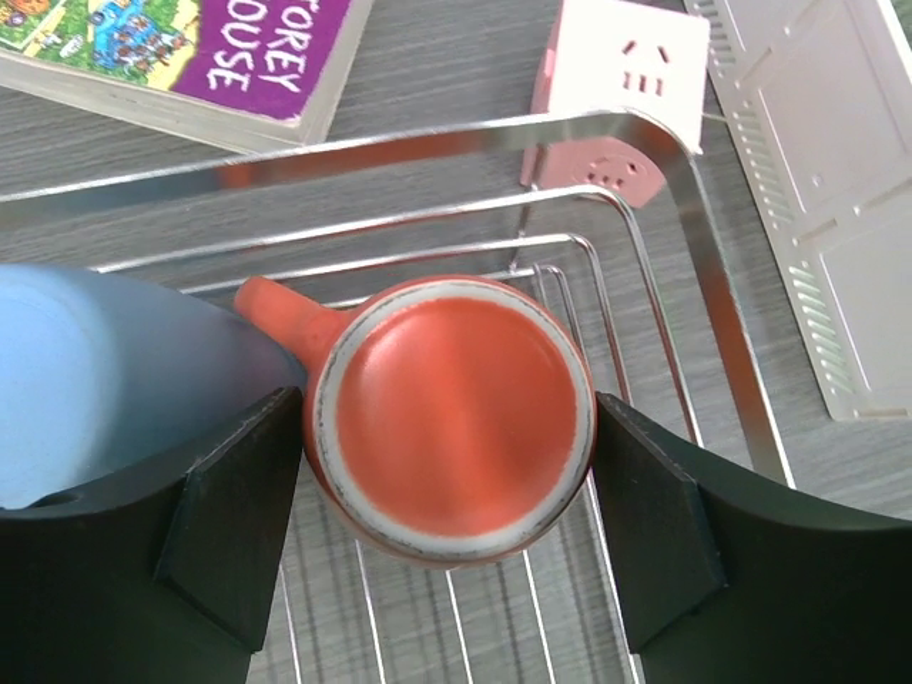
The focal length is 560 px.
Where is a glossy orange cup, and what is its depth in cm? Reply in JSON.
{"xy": [451, 405], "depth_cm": 11.7}
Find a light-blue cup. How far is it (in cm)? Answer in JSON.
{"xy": [121, 366], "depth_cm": 10.8}
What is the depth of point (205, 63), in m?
0.228
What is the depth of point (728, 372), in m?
0.147
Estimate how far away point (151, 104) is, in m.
0.234
